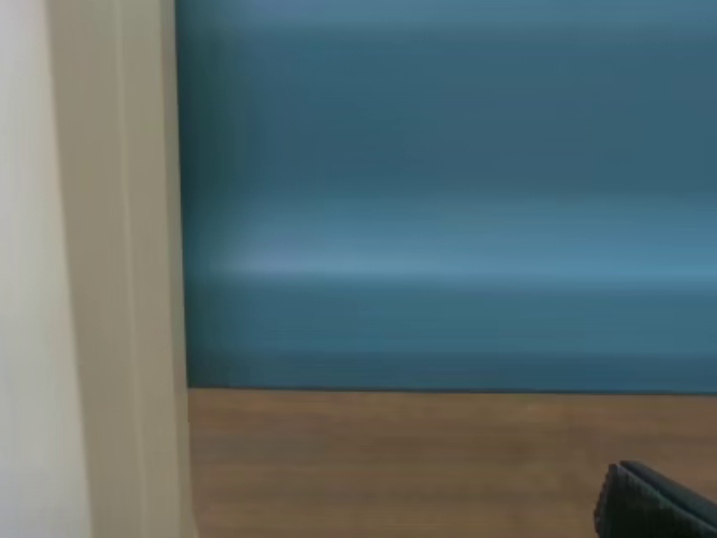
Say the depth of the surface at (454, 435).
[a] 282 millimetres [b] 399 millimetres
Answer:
[b] 399 millimetres
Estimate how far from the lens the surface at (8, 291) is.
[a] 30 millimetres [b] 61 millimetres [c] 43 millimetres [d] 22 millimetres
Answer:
[b] 61 millimetres
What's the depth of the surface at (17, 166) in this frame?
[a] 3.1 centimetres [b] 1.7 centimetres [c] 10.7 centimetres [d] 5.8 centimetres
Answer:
[d] 5.8 centimetres
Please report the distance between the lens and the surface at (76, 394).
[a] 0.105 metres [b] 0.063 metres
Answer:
[b] 0.063 metres
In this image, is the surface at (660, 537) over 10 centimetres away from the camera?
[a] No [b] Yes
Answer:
[a] No
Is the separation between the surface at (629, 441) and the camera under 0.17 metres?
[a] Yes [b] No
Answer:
[b] No
